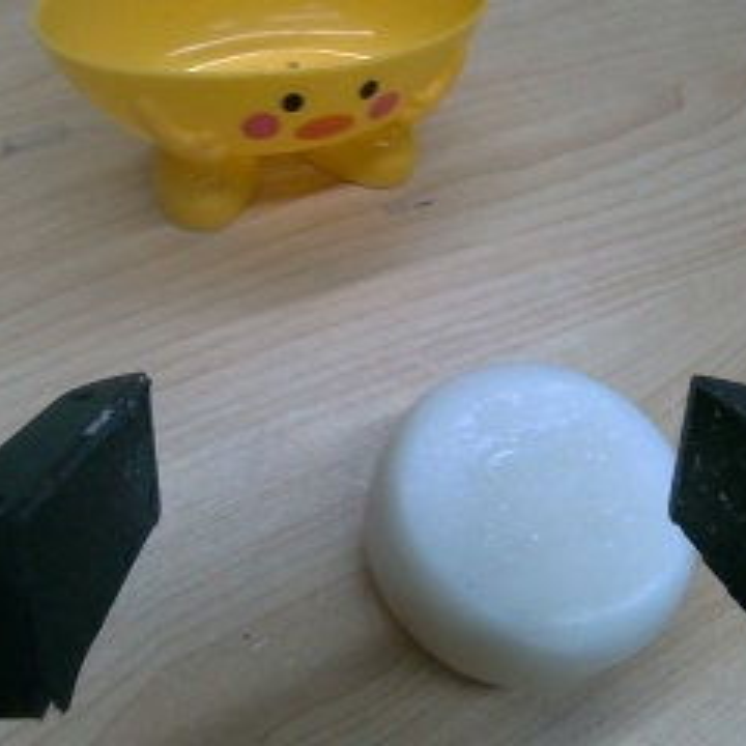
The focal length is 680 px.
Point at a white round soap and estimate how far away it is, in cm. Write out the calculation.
Pixel: (533, 554)
Opposite edges: (529, 365), (529, 685)
Size in pixels = 685 - 365 = 320 px
True size ≈ 6.5 cm
Distance = focal length · true size / size in pixels = 680 · 6.5 / 320 = 13.8 cm
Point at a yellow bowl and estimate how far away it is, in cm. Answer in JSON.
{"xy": [244, 82], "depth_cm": 16.3}
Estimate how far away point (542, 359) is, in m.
0.194
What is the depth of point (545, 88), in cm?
26.7
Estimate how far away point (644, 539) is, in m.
0.130
